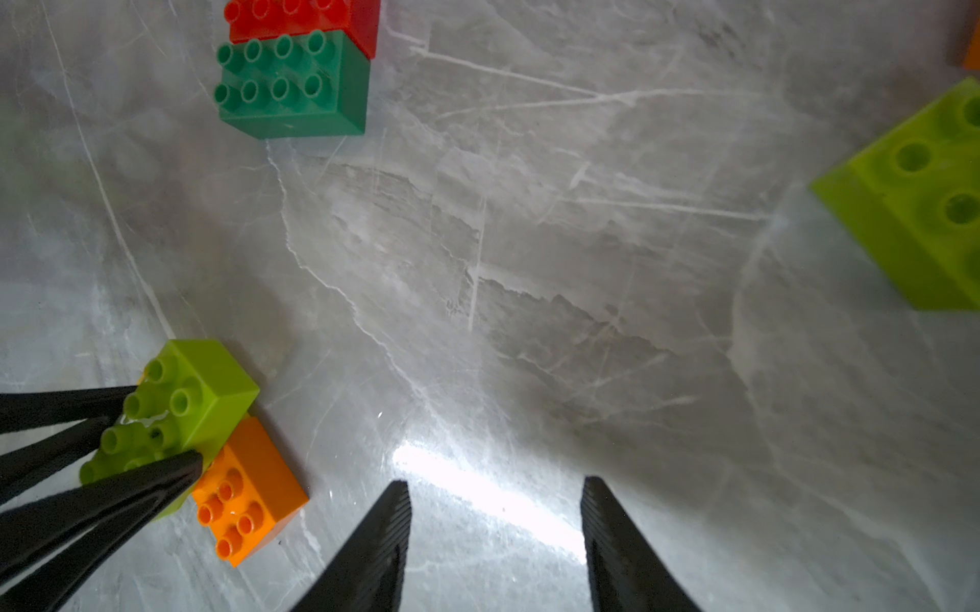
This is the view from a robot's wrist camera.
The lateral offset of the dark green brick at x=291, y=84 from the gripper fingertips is 3.3 inches left.
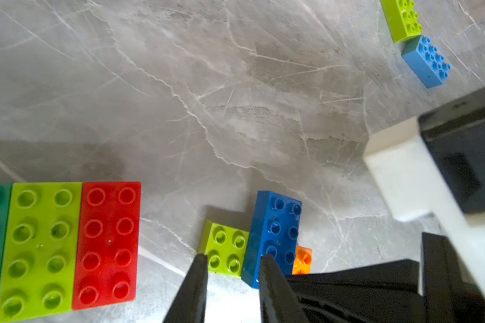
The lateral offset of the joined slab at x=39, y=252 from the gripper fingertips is 3.9 inches left.
